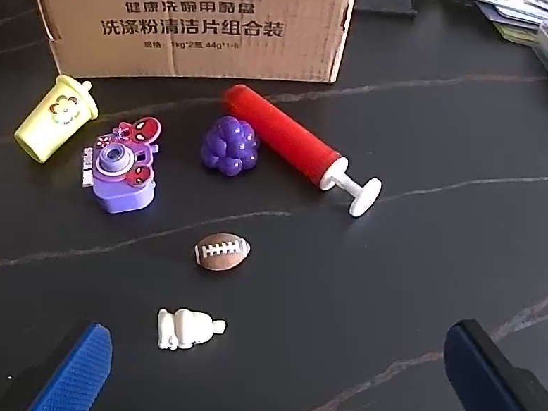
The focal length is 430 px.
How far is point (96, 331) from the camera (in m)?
0.100
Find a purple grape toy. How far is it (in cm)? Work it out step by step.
Pixel: (229, 149)
Endpoints: (205, 135), (256, 159)
Size in the image = sqrt((256 - 205)^2 + (159 - 135)^2) = 56 px
Actual size ≈ 3.7 cm
Distance = focal length * actual size / size in the image = 430 * 3.7 / 56 = 28.4 cm
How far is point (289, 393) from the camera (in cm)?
20.9
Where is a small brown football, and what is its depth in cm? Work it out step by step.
Pixel: (221, 250)
Endpoints: (195, 254), (249, 249)
Size in the image = sqrt((249 - 195)^2 + (254 - 249)^2) = 54 px
Actual size ≈ 3.0 cm
Distance = focal length * actual size / size in the image = 430 * 3.0 / 54 = 23.9 cm
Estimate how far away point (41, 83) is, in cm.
32.9
